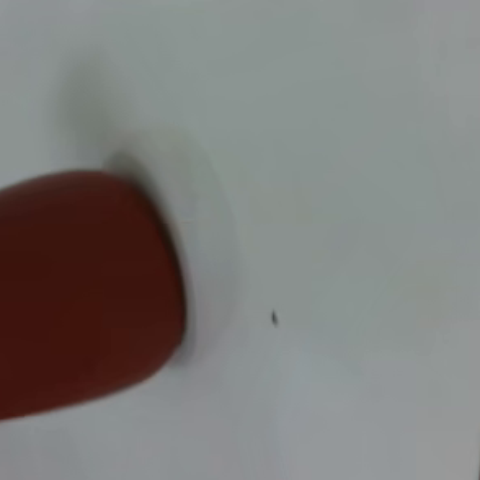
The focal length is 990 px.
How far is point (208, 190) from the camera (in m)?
0.339
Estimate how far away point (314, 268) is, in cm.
29.0
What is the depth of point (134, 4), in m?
0.355
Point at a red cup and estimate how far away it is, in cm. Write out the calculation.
Pixel: (49, 280)
Edges: (20, 183), (79, 402)
Size in the image = √((79 - 20)² + (402 - 183)²) = 227 px
Actual size ≈ 8.6 cm
Depth = focal length × actual size / size in the image = 990 × 8.6 / 227 = 37.5 cm
